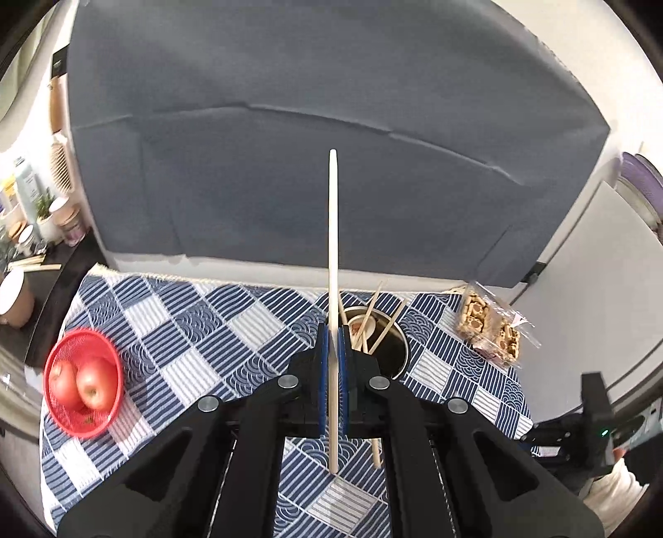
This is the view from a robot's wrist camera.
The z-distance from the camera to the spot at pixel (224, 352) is 37 cm.
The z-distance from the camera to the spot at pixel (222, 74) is 25 cm.
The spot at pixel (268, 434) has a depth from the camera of 6 cm.
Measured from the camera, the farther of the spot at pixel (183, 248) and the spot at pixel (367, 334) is the spot at pixel (183, 248).
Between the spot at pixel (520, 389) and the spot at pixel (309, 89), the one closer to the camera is the spot at pixel (309, 89).
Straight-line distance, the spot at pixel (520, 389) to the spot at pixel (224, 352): 64 cm.
